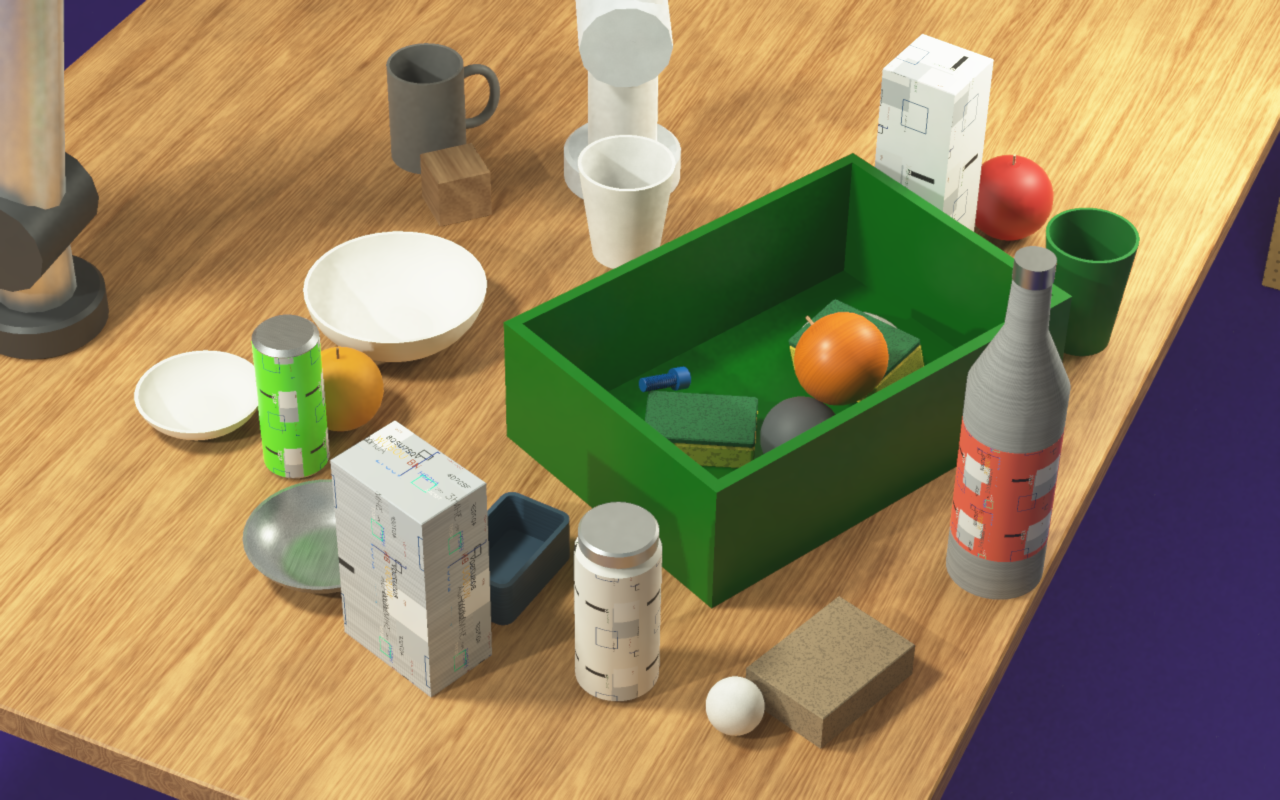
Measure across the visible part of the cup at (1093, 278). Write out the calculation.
Real span ≈ 12.5 cm
Opposite edges: (1093, 208), (1093, 354)
Apparent span = 354 - 208 = 146 px
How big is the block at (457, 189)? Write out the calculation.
Real span ≈ 6.7 cm
Opposite edges: (448, 148), (464, 220)
Apparent span = √((464 - 448)² + (220 - 148)²) = 74 px
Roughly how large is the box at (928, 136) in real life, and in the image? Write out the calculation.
Real span ≈ 13.4 cm
Opposite edges: (922, 197), (940, 41)
Apparent span = √((940 - 922)² + (197 - 41)²) = 157 px
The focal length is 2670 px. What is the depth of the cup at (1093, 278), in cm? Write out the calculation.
Depth = focal length × real span / apparent span = 2670 × 12.5 / 146 = 228.6 cm
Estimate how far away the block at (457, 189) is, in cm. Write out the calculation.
Depth = focal length × real span / apparent span = 2670 × 6.7 / 74 = 241.7 cm
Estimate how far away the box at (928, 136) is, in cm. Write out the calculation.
Depth = focal length × real span / apparent span = 2670 × 13.4 / 157 = 227.9 cm
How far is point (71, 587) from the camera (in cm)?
206.5
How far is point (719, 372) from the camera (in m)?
2.271
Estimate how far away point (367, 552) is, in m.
1.945
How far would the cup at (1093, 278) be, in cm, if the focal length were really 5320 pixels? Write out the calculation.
Depth = focal length × real span / apparent span = 5320 × 12.5 / 146 = 455.5 cm
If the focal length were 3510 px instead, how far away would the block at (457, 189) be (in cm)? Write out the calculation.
Depth = focal length × real span / apparent span = 3510 × 6.7 / 74 = 317.8 cm
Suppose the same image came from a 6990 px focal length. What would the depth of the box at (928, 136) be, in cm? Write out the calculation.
Depth = focal length × real span / apparent span = 6990 × 13.4 / 157 = 596.6 cm
